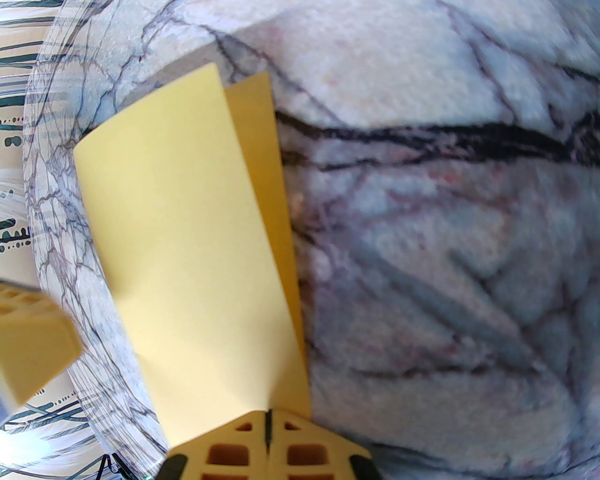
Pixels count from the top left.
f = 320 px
the surface at column 266, row 381 camera depth: 8.6 centimetres
the surface at column 334, row 195 depth (from camera): 6.5 centimetres
additional distance the surface at column 32, row 239 beyond the surface at column 41, row 307: 33.4 centimetres
the surface at column 26, row 154-the surface at column 192, row 46 closer to camera: the surface at column 192, row 46
